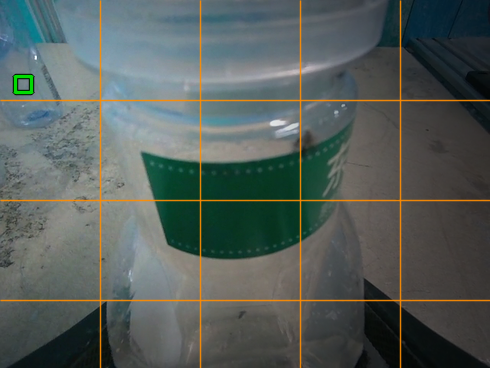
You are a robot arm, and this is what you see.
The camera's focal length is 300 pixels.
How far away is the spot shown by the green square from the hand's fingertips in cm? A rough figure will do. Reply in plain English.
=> Straight-line range from the fingertips to the spot shown by the green square: 33 cm.
